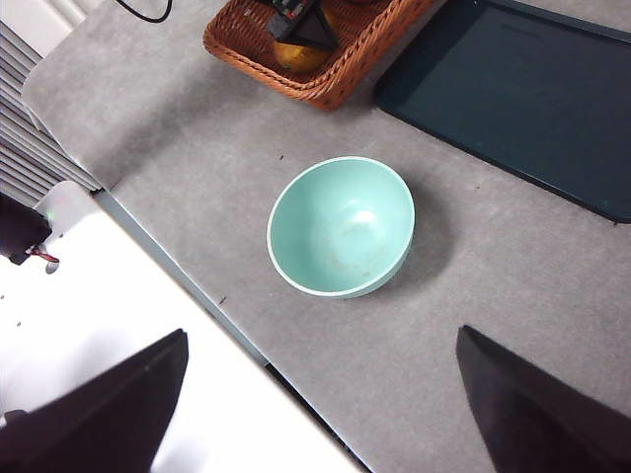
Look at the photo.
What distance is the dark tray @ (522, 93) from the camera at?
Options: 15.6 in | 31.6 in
15.6 in
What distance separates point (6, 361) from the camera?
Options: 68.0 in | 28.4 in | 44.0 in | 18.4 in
18.4 in
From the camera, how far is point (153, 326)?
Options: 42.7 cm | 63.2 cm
42.7 cm
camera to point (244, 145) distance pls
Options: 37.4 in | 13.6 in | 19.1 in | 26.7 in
19.1 in
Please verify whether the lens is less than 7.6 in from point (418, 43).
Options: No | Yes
No
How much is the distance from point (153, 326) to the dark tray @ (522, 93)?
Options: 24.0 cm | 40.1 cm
40.1 cm
